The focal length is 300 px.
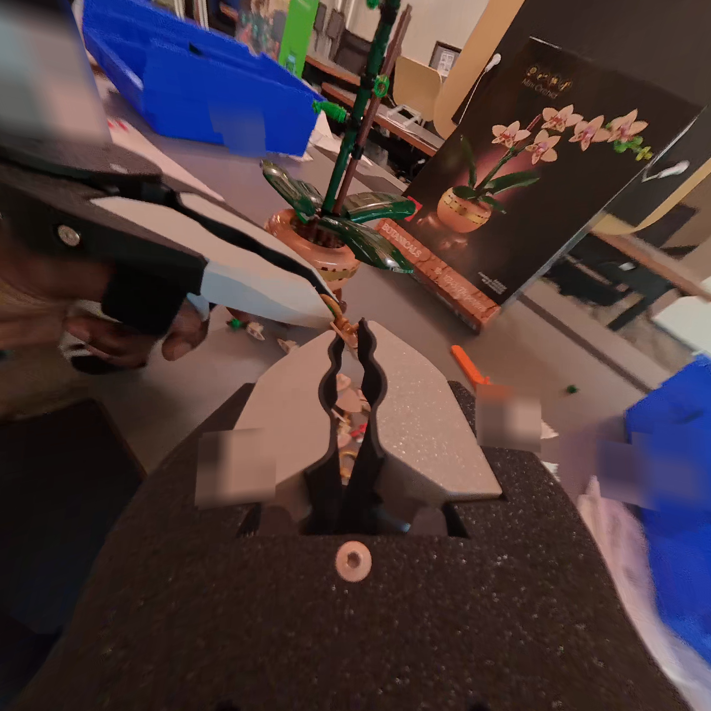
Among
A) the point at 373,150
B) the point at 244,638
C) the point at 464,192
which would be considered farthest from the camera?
the point at 373,150

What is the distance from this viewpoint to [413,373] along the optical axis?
9.7 cm

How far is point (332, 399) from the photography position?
10.3 cm

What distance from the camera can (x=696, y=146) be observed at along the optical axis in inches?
12.36

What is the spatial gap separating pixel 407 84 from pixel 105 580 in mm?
2419

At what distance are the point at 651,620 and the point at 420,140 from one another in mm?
2133

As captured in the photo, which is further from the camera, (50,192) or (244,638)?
(50,192)

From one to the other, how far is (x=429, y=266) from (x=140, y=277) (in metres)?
0.313

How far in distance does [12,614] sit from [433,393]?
0.288 m

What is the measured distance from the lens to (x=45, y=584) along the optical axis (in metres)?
0.195

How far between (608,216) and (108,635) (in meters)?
0.508

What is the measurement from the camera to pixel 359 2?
4.326 meters

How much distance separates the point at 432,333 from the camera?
34.6 centimetres

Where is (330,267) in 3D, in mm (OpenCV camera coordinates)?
(-19, -68, 228)

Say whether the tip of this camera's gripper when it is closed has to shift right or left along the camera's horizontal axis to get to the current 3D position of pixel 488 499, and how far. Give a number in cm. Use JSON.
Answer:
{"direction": "right", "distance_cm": 2.9}

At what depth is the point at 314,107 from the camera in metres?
0.181

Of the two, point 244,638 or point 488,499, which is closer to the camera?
point 244,638

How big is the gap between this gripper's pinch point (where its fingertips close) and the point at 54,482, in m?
0.252

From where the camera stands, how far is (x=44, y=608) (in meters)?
0.192

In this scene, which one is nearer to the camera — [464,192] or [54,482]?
[54,482]

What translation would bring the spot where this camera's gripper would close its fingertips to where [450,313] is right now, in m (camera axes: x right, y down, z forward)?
(0.127, -0.045, 0.253)

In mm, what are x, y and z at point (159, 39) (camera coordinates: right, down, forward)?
(-318, -513, 484)

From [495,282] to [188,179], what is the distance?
38.5 centimetres

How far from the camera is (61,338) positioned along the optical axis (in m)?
0.150

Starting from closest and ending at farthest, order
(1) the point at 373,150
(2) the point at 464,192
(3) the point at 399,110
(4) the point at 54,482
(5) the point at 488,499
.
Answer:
1. (5) the point at 488,499
2. (4) the point at 54,482
3. (2) the point at 464,192
4. (3) the point at 399,110
5. (1) the point at 373,150

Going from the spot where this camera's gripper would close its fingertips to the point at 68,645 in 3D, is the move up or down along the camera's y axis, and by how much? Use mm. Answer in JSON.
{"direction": "down", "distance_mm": 53}

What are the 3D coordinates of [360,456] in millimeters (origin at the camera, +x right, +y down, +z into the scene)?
(3, 68, 200)
